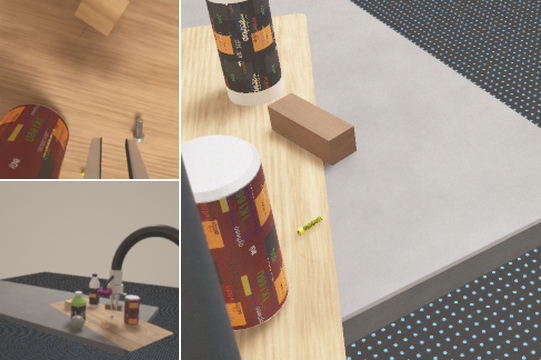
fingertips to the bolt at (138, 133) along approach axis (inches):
2
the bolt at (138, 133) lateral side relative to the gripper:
right
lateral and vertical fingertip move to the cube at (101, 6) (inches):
left 0 and up 3
